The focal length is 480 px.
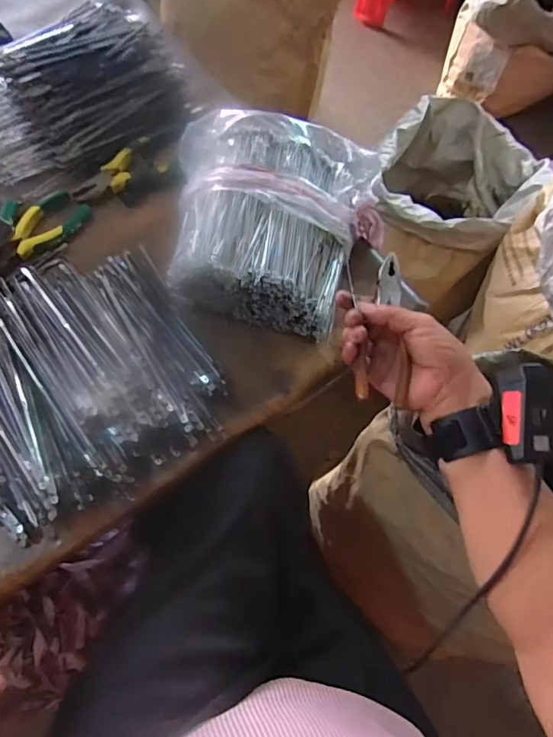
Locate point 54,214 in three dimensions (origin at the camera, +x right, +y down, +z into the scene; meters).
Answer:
(-0.261, -0.178, 0.566)

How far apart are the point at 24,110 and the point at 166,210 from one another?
186mm

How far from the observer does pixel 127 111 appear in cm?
59.2

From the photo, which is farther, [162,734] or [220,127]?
[220,127]

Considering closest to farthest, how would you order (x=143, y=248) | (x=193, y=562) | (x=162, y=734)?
(x=162, y=734) → (x=193, y=562) → (x=143, y=248)

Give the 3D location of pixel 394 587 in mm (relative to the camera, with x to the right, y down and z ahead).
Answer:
(181, 340, 736)

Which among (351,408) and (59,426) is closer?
(59,426)

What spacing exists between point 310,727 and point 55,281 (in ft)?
1.57

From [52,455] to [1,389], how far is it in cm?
8.5

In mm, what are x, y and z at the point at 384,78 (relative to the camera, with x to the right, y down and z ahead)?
(324, -877, 1582)

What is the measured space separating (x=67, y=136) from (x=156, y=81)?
0.414ft

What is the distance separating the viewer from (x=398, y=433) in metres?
0.59

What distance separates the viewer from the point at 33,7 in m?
0.70

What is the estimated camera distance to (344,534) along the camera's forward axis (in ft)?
2.60

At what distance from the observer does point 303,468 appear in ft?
3.68

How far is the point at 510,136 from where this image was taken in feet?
3.25

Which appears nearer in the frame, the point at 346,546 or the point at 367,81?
the point at 346,546

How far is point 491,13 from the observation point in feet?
4.50

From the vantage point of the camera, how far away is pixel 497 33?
4.561ft

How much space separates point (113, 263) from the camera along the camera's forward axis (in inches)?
20.54

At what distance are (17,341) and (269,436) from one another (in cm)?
26.4

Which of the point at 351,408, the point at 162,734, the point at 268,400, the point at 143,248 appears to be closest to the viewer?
the point at 162,734
